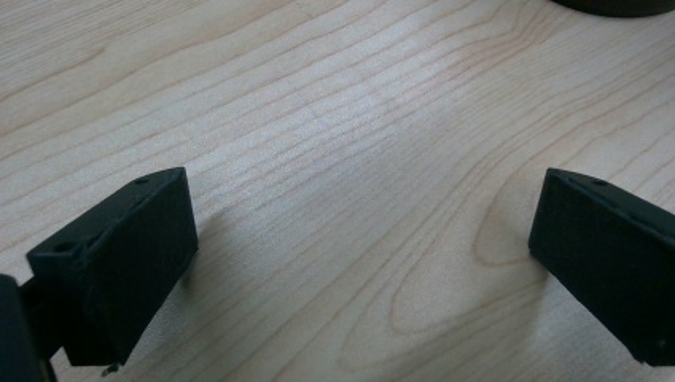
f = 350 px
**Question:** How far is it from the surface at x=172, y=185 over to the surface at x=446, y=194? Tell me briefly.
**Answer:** Around 0.073 m.

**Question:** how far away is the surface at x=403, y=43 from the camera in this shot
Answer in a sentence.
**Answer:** The depth is 0.124 m.

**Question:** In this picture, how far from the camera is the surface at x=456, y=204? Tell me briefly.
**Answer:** Around 0.101 m.

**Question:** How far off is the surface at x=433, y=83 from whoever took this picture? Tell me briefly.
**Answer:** About 0.117 m.

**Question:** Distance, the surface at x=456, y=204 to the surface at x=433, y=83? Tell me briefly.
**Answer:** Close to 0.044 m.

